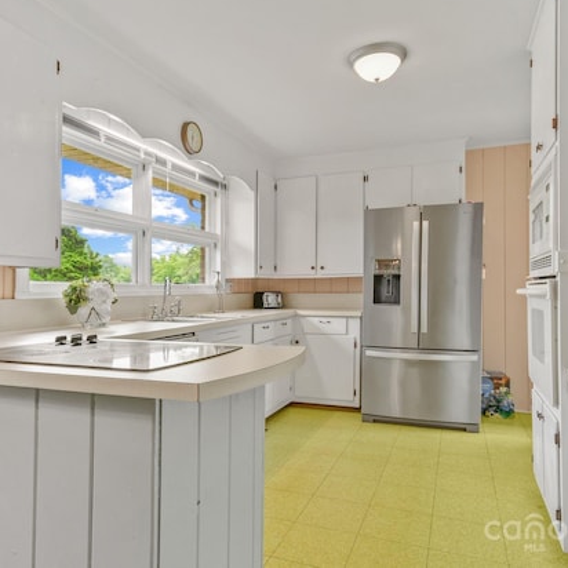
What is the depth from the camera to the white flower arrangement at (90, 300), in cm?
225.8
